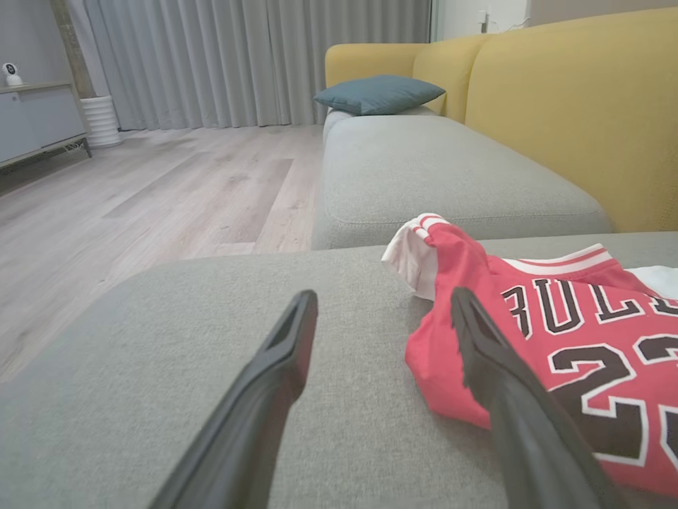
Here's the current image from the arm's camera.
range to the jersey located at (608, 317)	19 cm
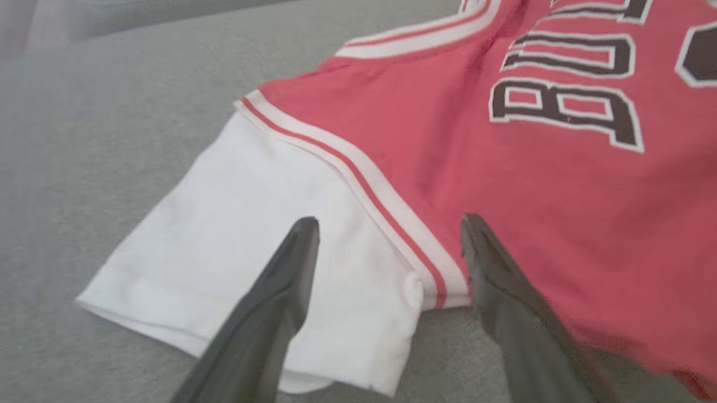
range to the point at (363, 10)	32 cm
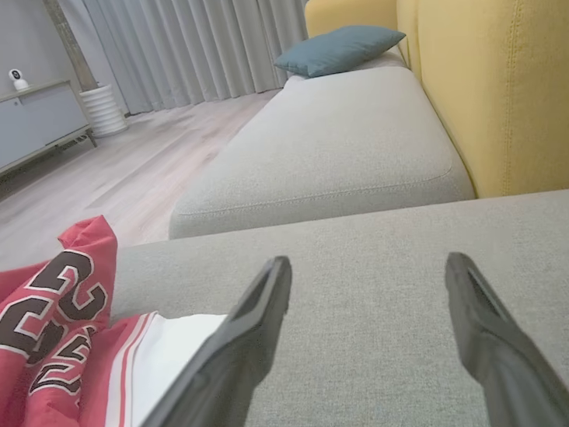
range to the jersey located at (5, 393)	28 cm
